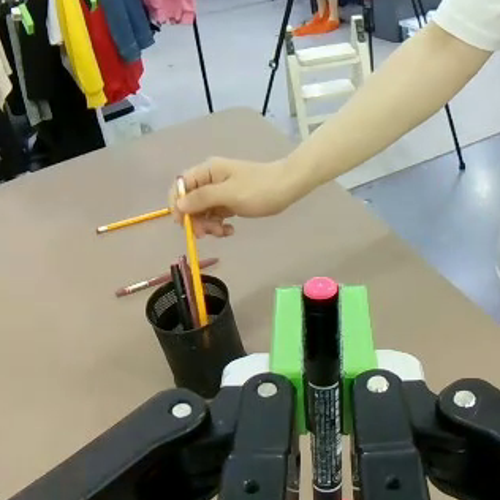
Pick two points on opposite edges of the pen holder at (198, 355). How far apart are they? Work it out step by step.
Physical span ≈ 7.5 cm
Edge pixels: (161, 348), (236, 328)
Span in pixels = sqrt((236 - 161)^2 + (348 - 328)^2) = 78 px
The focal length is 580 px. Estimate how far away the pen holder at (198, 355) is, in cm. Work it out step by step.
Distance from the camera = focal length * physical span / span in pixels = 580 * 7.5 / 78 = 55.8 cm
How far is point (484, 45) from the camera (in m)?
0.613
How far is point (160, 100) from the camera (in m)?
3.851
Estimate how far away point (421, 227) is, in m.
2.293
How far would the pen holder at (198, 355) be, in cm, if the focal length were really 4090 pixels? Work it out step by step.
Distance from the camera = focal length * physical span / span in pixels = 4090 * 7.5 / 78 = 393.3 cm
